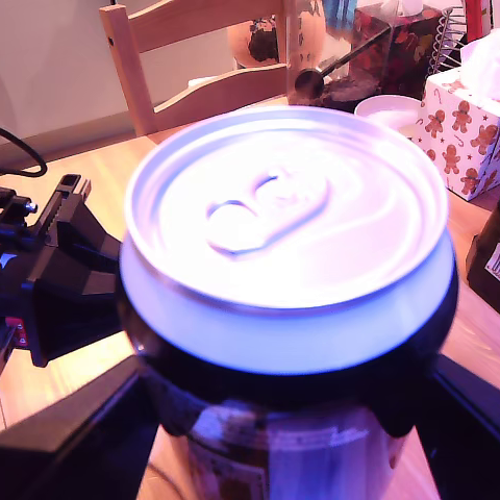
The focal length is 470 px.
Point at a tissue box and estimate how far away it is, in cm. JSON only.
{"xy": [476, 138], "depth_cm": 55.8}
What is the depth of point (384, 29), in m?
0.714
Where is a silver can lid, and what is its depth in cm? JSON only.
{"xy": [294, 207], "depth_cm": 8.8}
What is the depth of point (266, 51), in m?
1.066
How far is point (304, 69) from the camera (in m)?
0.759
